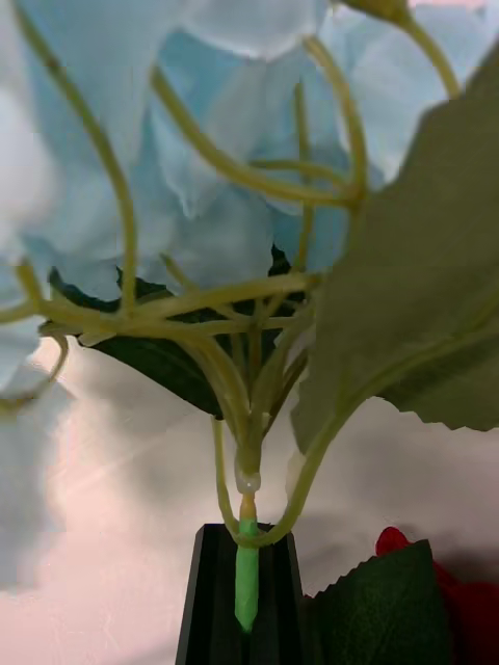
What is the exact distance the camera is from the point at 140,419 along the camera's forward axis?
0.138 m

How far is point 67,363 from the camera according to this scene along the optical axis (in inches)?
5.64

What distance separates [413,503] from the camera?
123mm

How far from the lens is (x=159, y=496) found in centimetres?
13.7

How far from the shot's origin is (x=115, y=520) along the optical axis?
141 mm

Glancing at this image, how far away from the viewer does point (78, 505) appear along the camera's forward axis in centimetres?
14.3

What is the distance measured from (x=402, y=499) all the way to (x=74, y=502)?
111mm

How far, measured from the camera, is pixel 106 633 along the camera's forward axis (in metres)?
0.144

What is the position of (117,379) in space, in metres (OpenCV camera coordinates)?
(-0.044, 0.016, 0.140)

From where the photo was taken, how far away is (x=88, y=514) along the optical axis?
0.469 feet

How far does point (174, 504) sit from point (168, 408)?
32mm

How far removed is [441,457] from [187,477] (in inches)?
3.15

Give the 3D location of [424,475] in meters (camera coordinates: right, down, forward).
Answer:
(0.054, 0.043, 0.123)

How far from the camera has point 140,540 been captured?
140 millimetres

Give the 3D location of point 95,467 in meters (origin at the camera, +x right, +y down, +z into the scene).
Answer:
(-0.053, 0.047, 0.141)
